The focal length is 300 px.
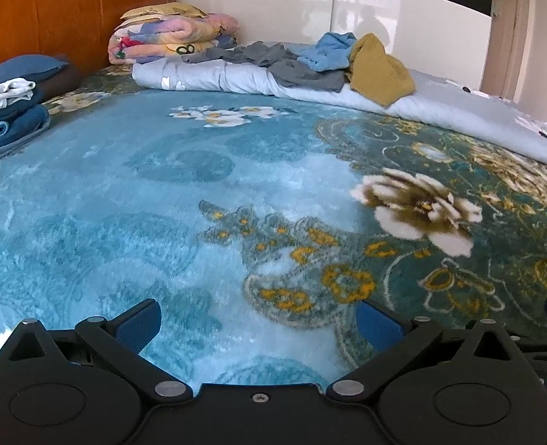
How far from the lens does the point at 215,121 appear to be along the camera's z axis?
1.645 feet

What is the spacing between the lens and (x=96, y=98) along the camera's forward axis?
67.6cm

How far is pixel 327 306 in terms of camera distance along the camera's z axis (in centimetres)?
19.1

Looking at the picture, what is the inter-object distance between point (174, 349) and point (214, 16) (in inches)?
64.49

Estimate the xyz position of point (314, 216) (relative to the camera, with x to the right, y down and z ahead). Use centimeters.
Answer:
(3.7, -0.5, 27.1)

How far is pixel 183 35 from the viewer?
1005mm

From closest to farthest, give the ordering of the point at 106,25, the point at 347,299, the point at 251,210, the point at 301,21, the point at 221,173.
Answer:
the point at 347,299 < the point at 251,210 < the point at 221,173 < the point at 106,25 < the point at 301,21

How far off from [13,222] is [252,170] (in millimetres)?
280

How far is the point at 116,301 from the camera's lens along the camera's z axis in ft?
0.59

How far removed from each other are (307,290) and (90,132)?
473 mm

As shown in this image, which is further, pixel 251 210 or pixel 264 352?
pixel 251 210

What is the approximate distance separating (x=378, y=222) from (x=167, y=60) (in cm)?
72.0

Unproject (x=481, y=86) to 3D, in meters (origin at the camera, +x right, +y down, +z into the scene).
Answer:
(1.400, -0.908, 1.528)

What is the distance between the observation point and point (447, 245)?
247 millimetres

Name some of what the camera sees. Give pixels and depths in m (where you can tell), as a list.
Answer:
- light blue garment (331,49): 0.670 m
- blue pillow (8,75)
- grey garment (276,60): 0.618 m
- orange-brown headboard (32,7)
- pale blue quilt (439,105): 0.569 m
- floral blanket (175,206): 0.272 m

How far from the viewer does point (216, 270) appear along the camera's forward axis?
0.21 metres

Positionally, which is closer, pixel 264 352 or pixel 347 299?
pixel 264 352

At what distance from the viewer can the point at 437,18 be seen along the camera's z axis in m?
1.35
